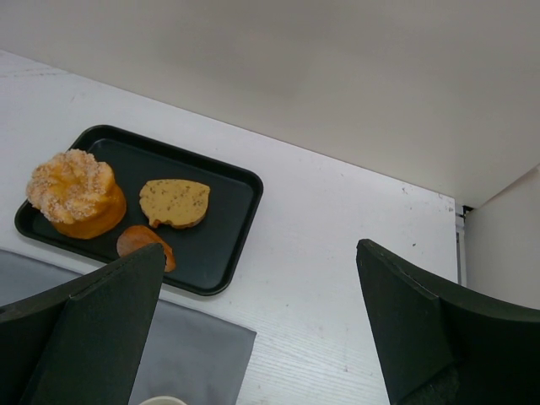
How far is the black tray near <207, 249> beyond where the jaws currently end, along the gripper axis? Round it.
8 inches

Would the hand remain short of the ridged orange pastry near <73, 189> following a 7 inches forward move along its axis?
yep

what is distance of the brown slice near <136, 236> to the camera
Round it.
20 inches

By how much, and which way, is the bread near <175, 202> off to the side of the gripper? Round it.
left 6 inches

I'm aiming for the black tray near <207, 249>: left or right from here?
left

